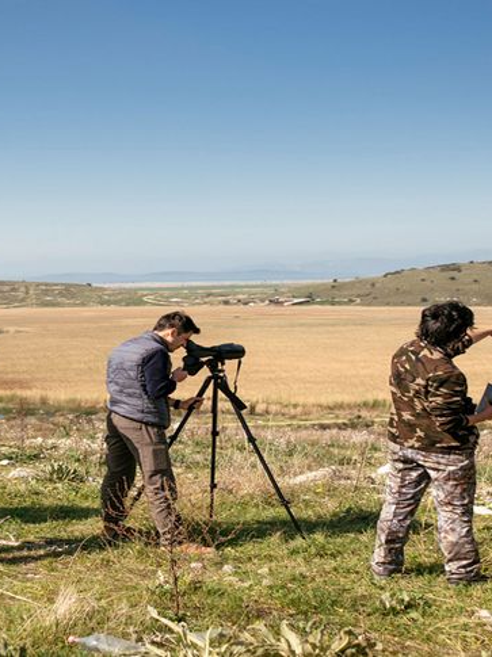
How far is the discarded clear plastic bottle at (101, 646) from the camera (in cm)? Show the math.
Endpoints: (72, 636), (140, 654)
Actual size ≈ 35.6 cm
Apparent size = √((140 - 72)² + (654 - 636)²) = 70 px
Focal length ≈ 710 px
Distance from the camera = focal length · actual size / apparent size = 710 · 35.6 / 70 = 361.1 cm
